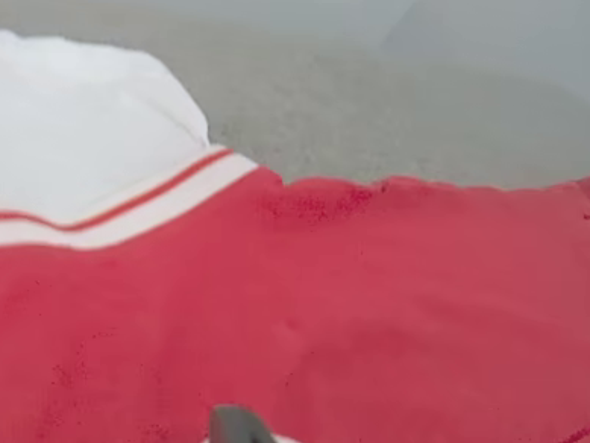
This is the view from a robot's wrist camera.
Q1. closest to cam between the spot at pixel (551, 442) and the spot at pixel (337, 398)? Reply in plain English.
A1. The spot at pixel (337, 398) is nearer the lens.

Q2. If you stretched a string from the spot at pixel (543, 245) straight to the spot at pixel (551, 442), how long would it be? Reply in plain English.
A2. It comes to 12.6cm.

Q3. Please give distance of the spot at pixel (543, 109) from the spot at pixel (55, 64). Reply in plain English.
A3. Just about 42.5cm.

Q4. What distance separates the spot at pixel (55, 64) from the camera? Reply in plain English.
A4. It's 28.2cm away.

